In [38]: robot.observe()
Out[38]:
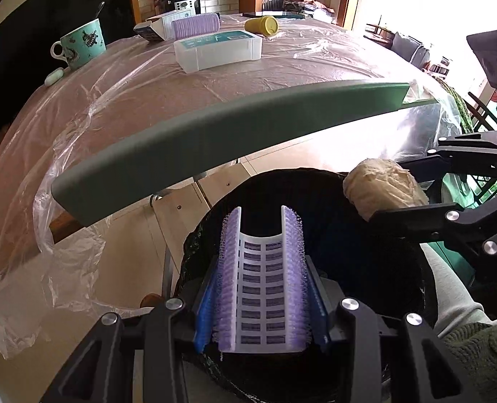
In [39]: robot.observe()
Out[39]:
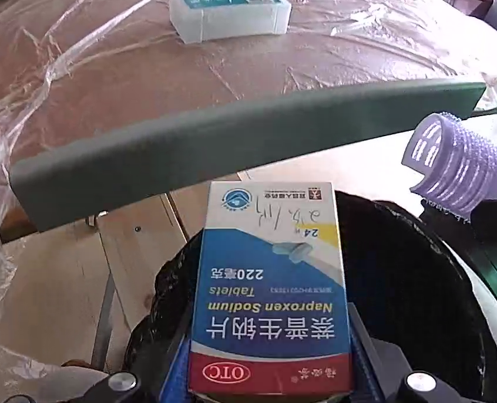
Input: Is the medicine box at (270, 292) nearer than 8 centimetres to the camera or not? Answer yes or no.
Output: No.
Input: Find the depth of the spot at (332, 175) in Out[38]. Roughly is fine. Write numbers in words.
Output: Twenty-three centimetres.
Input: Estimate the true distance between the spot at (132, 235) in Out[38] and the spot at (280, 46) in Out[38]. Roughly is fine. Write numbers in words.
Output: Ninety-six centimetres.
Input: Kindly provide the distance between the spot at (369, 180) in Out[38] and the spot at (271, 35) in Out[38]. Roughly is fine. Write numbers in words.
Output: Twenty-six centimetres.
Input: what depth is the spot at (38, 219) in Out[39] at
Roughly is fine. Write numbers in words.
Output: Fourteen centimetres.
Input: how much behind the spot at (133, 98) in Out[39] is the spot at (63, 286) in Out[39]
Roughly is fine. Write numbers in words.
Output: Thirty-two centimetres.
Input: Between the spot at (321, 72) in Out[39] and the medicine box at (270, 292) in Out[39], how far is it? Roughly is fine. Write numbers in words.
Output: Seventeen centimetres.
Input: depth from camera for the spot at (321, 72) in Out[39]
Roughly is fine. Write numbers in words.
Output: Twenty-two centimetres.
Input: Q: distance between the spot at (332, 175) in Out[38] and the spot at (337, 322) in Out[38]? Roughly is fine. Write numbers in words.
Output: Nineteen centimetres.
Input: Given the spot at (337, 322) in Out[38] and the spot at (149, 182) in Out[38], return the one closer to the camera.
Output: The spot at (337, 322) in Out[38].
